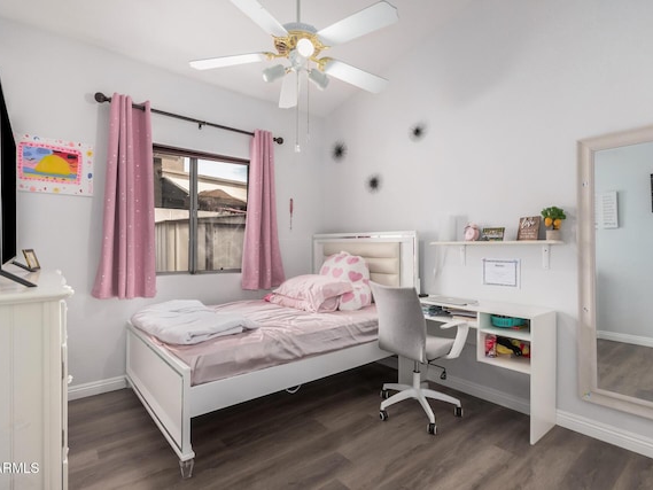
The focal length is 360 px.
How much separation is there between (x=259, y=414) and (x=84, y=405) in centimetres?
134

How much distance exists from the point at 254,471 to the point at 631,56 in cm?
323

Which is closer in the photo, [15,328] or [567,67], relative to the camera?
[15,328]

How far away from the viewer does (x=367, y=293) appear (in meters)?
3.27

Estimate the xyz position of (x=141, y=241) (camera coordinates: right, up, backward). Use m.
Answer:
(-1.55, 0.03, -2.98)

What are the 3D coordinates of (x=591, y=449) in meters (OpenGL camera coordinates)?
(1.59, -1.23, -2.15)

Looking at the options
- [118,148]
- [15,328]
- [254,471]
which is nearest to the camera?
[15,328]

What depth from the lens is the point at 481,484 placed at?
5.95 feet

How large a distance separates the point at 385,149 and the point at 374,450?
268cm

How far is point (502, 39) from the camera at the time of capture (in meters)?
2.74

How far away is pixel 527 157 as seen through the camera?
2599mm

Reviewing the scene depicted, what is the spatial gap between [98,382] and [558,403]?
11.3 ft

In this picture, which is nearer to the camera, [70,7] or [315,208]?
[70,7]

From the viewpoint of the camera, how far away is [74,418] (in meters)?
2.46

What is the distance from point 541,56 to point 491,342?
2051 mm

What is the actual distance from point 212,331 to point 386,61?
2948 mm

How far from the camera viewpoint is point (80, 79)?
9.14 ft

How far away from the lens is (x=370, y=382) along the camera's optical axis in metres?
3.15

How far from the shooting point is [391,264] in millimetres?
3357

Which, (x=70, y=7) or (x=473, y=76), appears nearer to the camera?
(x=70, y=7)

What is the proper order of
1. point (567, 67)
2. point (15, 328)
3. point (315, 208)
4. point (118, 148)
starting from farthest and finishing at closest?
point (315, 208)
point (118, 148)
point (567, 67)
point (15, 328)

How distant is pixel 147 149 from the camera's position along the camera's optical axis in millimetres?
2965

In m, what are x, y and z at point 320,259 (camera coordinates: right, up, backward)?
(-0.07, -0.17, -4.14)
